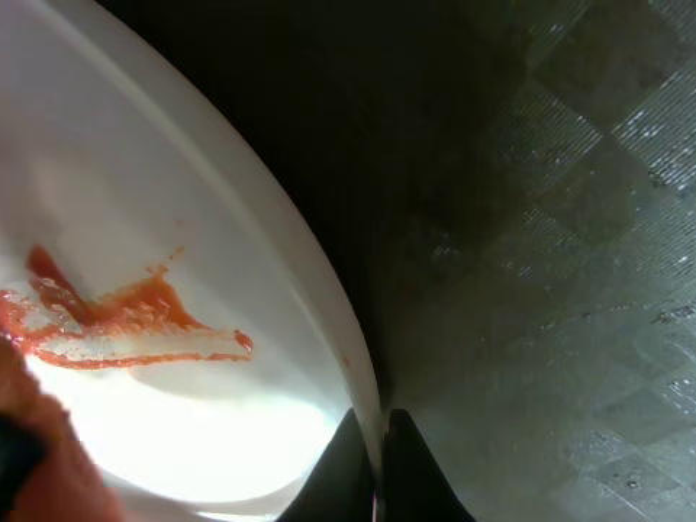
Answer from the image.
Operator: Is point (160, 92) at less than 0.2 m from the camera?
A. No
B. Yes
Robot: B.
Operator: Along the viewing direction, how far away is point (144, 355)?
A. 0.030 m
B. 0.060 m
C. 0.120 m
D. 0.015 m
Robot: C.
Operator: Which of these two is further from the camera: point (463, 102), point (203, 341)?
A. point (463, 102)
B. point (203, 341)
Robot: B.
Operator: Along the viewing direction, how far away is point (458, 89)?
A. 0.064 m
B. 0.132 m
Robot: A.
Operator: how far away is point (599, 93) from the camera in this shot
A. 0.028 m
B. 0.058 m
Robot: B.
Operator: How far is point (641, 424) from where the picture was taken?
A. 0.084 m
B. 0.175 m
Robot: A.
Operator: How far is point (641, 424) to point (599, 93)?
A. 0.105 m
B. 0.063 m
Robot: B.
